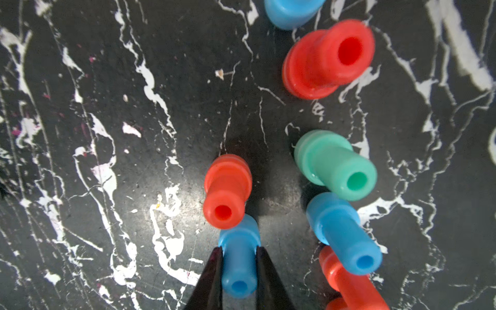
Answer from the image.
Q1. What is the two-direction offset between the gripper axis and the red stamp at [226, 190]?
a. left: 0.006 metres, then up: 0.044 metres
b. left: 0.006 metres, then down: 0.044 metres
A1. a. left: 0.006 metres, then up: 0.044 metres

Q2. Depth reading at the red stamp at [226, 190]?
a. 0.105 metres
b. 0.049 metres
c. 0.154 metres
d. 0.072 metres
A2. d. 0.072 metres

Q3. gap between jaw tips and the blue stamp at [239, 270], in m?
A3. 0.013 metres

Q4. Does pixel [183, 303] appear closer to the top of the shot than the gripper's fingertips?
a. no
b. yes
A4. a. no

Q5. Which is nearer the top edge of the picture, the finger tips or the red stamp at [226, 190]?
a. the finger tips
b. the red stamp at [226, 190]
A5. b. the red stamp at [226, 190]

